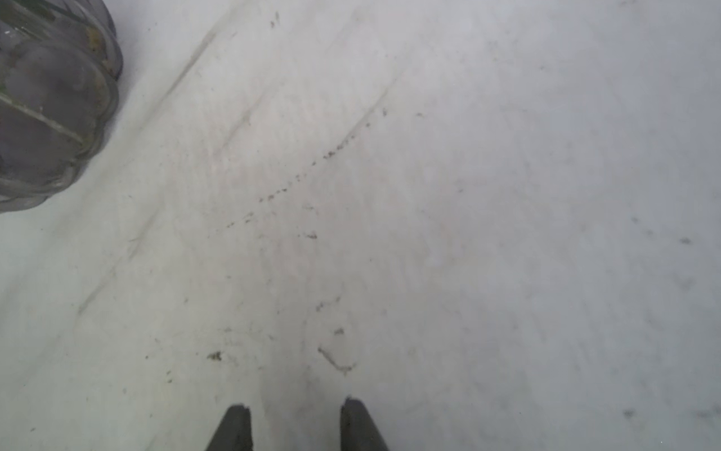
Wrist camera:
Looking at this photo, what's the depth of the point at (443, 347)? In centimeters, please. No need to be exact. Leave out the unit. 10
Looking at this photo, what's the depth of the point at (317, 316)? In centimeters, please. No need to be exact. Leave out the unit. 11
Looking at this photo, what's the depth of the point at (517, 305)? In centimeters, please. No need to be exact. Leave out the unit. 10
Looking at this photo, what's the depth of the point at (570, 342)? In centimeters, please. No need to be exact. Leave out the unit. 10
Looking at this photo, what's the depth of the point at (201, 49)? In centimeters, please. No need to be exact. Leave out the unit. 13
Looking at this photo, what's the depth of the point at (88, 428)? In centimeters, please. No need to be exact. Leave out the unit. 11
